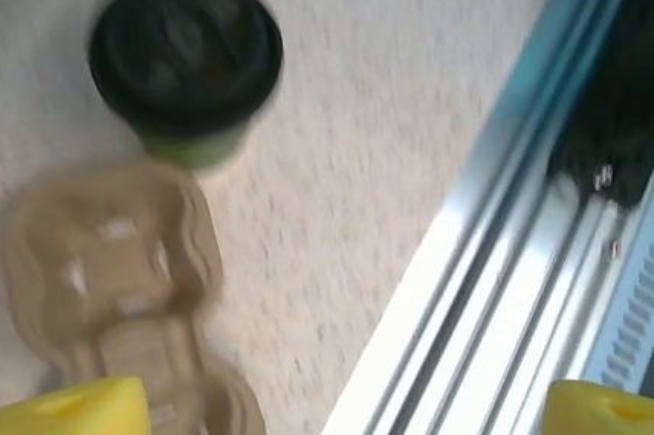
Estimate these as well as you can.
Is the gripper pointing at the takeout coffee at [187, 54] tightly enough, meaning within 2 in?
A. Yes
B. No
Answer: B
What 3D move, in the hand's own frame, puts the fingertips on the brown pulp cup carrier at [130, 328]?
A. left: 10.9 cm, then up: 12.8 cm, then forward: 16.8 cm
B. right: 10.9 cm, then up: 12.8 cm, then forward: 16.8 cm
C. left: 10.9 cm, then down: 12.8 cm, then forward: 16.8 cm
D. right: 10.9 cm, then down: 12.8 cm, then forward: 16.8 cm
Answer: C
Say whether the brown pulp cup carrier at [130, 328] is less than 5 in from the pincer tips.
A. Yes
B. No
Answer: B
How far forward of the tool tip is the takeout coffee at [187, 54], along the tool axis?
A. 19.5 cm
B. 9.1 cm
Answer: A
